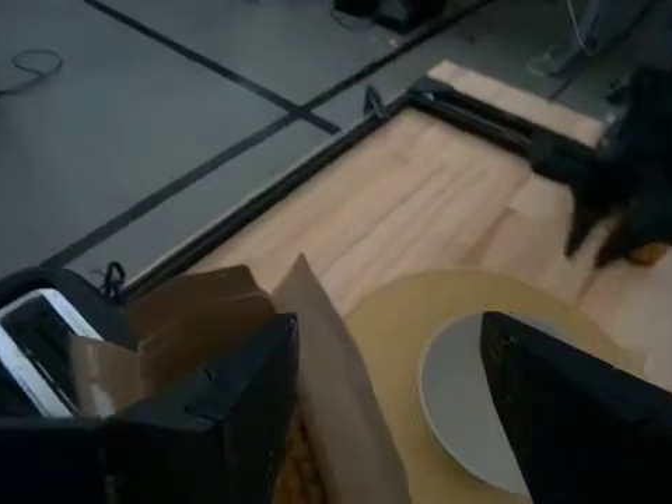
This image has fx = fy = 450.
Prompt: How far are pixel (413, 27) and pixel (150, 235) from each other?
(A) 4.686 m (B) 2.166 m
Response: B

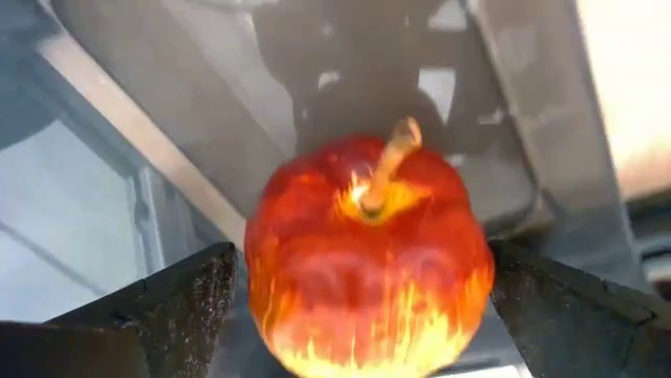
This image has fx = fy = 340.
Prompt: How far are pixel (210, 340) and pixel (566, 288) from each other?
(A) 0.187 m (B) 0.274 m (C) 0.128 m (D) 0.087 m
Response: D

